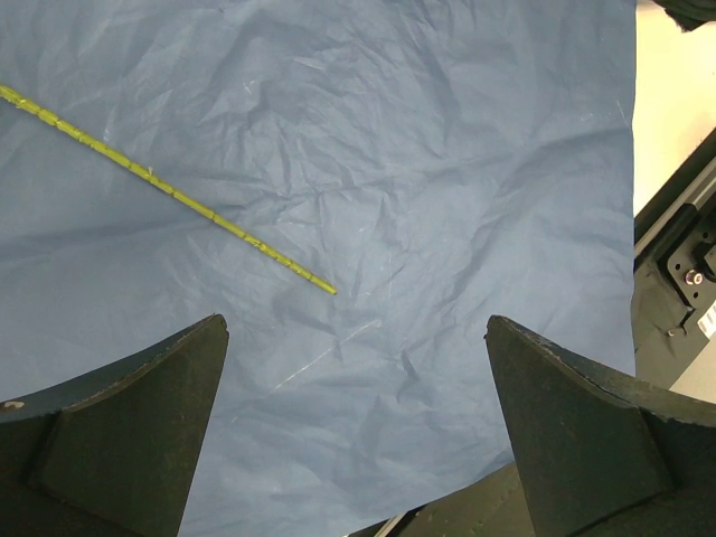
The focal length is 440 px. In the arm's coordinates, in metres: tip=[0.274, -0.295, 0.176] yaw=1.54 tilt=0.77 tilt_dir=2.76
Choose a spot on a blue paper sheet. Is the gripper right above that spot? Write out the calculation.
Blue paper sheet: at (429, 150)
Going straight down, the gripper lands at: (286, 263)
Error right in the image ≈ 0.104 m
Error up in the image ≈ 0.076 m
Image right, in the arm's axes = (cos(yaw), sin(yaw)) = (cos(1.54), sin(1.54)) = (0.031, 1.000)
Image up, in the arm's axes = (-sin(yaw), cos(yaw)) = (-1.000, 0.031)
Move = error right · image right + error up · image up = 0.104 · (0.031, 1.000) + 0.076 · (-1.000, 0.031) = (-0.073, 0.106) m
Target = tip + move = (0.274, -0.295) + (-0.073, 0.106) = (0.201, -0.189) m
Length of the move = √((-0.073)² + 0.106²) = 0.129 m
Lined up (within 0.02 m)? 0.129 ≥ 0.02, so no
